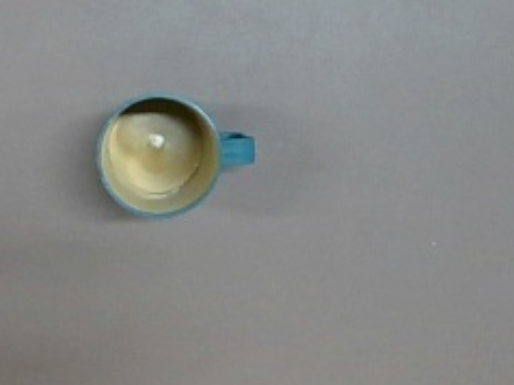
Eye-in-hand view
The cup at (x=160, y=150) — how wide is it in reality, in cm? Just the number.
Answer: 9
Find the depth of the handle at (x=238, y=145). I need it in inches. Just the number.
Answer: 24
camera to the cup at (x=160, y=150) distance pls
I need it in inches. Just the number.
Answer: 25
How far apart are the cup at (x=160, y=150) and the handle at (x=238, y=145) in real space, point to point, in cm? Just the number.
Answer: 6
